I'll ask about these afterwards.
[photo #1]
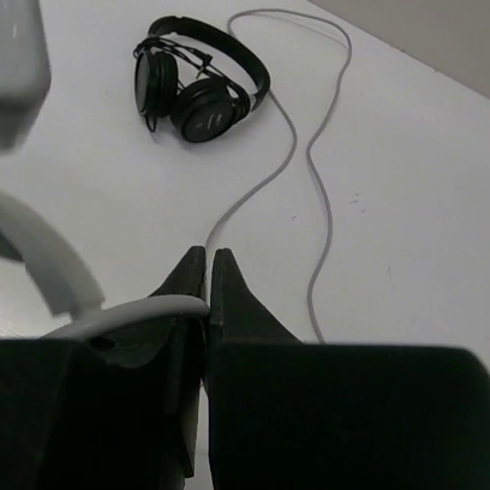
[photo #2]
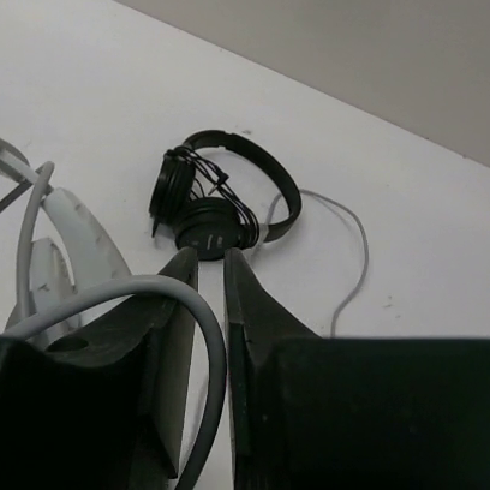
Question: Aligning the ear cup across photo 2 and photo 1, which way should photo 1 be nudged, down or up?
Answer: Down

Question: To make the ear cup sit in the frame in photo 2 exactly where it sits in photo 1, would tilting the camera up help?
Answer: No

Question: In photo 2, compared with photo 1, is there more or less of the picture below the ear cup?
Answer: Less

